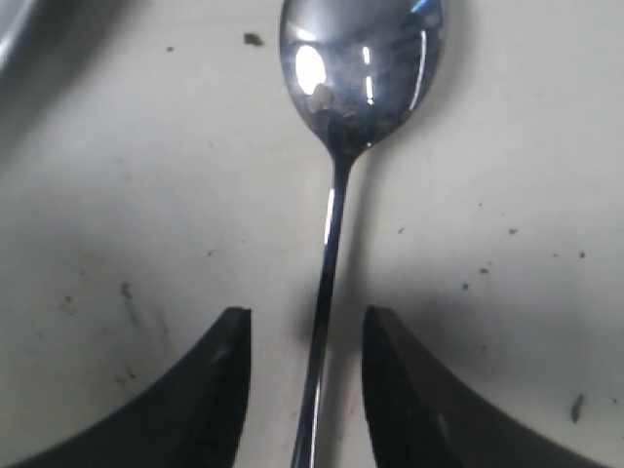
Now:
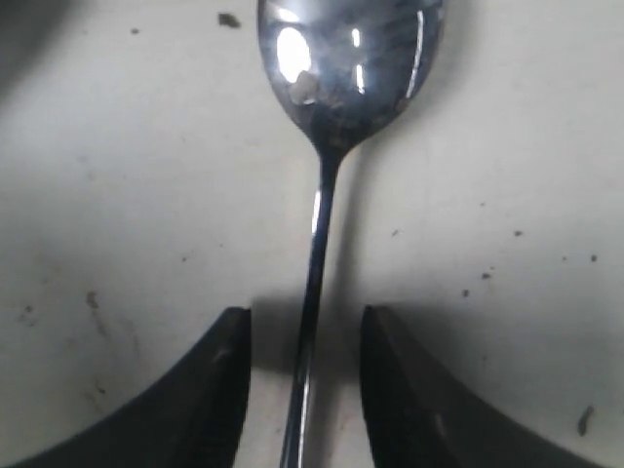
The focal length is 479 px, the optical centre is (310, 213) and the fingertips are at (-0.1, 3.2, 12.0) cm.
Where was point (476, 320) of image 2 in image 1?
[475, 312]
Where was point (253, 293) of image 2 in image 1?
[272, 286]
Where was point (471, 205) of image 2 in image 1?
[470, 204]
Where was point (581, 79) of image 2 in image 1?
[567, 91]
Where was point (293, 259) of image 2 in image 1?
[308, 253]
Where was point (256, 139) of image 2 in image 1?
[276, 144]
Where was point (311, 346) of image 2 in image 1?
[325, 332]
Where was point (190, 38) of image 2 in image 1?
[219, 55]
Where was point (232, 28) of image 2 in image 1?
[256, 46]
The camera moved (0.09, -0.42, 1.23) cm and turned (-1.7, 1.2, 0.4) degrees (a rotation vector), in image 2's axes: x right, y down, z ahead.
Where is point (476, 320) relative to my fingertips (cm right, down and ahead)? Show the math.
Same point in image 1: (475, 312)
Lens distortion: small
Without the rotation = (475, 312) rotated by (1.7, -1.2, -0.4) degrees = (464, 296)
Shift in y = 296 − 320 = -24 px
Pixels from centre = 296 − 213 = 83 px
Depth = (focal length × move down − pixels from centre × move ahead) / shift = (479 × (-0.42) − 83 × 1.23) / (-24) = (-201.18 − 102.09) / (-24) = -303.27 / (-24) = 12.6 cm
Right of the camera = (x − centre x) × depth / focal length = (476 − 310) × 12.6 / 479 = 4.4 cm
Down from the camera = (y − centre y) × depth / focal length = (320 − 213) × 12.6 / 479 = 2.8 cm
From the fingertips = (right, down, depth) − fingertips = (4.4, 2.8, 12.6) − (-0.1, 3.2, 12.0) = (4.5, -0.4, 0.6) cm
If I closed now, would that point be between the fingertips? maybe
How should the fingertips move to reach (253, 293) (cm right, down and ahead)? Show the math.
Same point in image 1: (272, 286)
Lens distortion: small
Without the rotation = (272, 286) rotated by (1.7, -1.2, -0.4) degrees = (263, 272)
Shift in y = 272 − 293 = -21 px
Pixels from centre = 272 − 213 = 59 px
Depth = (focal length × move down − pixels from centre × move ahead) / shift = (479 × (-0.42) − 59 × 1.23) / (-21) = (-201.18 − 72.57) / (-21) = -273.75 / (-21) = 13.0 cm
Right of the camera = (x − centre x) × depth / focal length = (253 − 310) × 13.0 / 479 = -1.5 cm
Down from the camera = (y − centre y) × depth / focal length = (293 − 213) × 13.0 / 479 = 2.2 cm
From the fingertips = (right, down, depth) − fingertips = (-1.5, 2.2, 13.0) − (-0.1, 3.2, 12.0) = (-1.4, -1.0, 1.0) cm
If I closed now, would that point be between the fingertips? maybe
